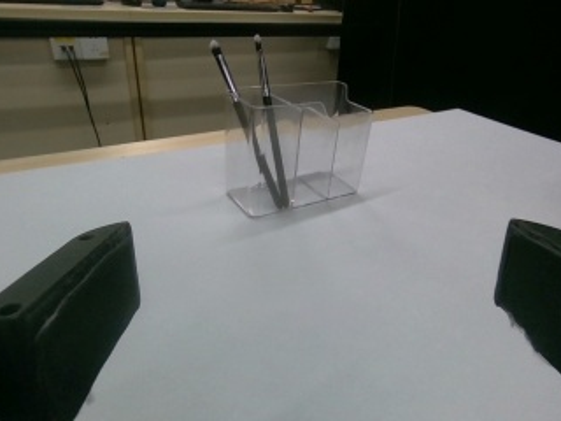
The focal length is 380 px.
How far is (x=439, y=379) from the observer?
0.211 meters

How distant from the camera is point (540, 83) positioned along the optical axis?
1.032 meters

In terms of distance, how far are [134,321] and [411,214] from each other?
0.853 feet

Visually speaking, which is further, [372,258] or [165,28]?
[165,28]

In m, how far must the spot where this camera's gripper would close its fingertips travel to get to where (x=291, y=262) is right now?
0.180

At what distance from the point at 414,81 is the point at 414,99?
6.5 centimetres

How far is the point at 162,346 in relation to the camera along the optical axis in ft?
0.710

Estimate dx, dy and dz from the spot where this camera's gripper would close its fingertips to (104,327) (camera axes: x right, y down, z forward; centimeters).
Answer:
(-4.4, 1.6, -3.9)

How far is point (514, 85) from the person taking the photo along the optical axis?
1.100 meters

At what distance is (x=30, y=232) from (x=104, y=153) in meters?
0.214

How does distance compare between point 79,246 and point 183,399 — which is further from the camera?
point 183,399

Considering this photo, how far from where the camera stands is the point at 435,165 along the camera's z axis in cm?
47.1

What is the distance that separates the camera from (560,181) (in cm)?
45.3

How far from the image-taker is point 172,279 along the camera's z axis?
26.4 centimetres

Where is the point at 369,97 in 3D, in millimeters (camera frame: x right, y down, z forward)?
(364, -465, 1562)

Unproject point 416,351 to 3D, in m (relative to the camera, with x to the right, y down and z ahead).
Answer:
(0.081, 0.084, 0.226)

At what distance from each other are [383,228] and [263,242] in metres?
0.110

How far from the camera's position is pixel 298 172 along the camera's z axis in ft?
1.105

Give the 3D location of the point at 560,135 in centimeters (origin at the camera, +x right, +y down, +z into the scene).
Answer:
(75.3, -20.1, 101.7)

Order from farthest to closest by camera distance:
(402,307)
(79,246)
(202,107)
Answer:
(202,107) → (402,307) → (79,246)

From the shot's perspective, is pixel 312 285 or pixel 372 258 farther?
pixel 372 258

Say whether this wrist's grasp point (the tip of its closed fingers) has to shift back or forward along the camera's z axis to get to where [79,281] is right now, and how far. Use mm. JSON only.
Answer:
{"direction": "back", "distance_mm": 46}

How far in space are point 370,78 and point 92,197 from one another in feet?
4.520

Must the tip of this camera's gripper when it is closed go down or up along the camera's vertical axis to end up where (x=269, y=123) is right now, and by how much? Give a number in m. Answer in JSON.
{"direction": "up", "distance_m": 0.075}

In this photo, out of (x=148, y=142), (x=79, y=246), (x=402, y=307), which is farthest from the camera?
(x=148, y=142)

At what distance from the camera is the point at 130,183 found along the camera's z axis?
37.9cm

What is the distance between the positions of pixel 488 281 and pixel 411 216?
0.312 feet
